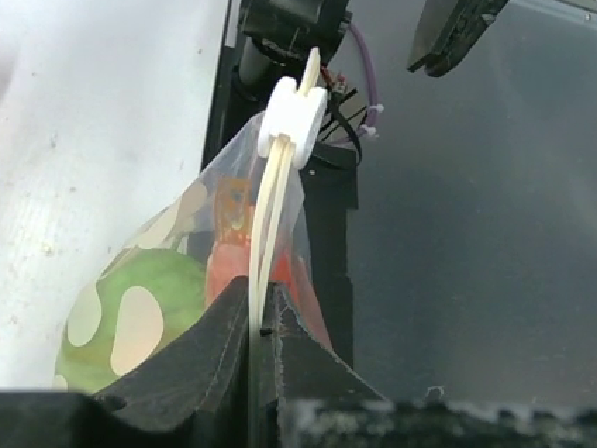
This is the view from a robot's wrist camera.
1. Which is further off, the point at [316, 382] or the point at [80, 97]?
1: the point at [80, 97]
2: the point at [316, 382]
1
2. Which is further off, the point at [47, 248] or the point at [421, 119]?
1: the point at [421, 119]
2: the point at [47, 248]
1
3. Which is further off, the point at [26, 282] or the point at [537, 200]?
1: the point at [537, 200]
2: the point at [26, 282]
1
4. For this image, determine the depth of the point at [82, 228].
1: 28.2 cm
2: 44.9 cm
2
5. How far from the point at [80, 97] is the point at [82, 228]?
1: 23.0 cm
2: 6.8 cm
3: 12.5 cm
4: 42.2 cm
3
